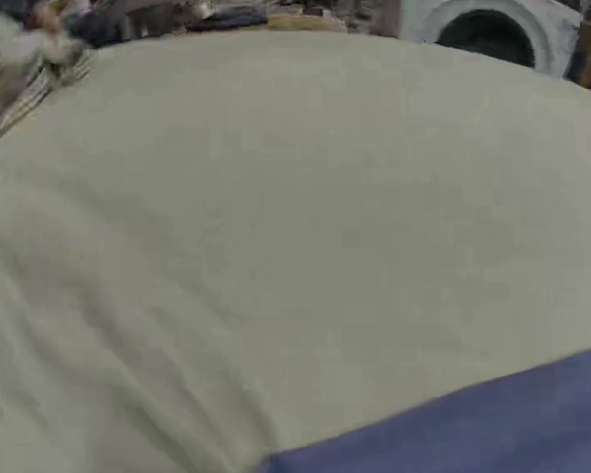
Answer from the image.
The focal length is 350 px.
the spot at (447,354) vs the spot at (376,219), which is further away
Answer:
the spot at (376,219)
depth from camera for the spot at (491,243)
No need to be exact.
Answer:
approximately 18 cm
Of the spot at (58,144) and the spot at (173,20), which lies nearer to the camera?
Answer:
the spot at (58,144)
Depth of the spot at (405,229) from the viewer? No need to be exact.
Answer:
approximately 18 cm
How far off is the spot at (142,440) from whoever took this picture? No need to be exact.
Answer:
approximately 10 cm
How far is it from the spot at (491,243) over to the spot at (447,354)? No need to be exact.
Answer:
approximately 8 cm
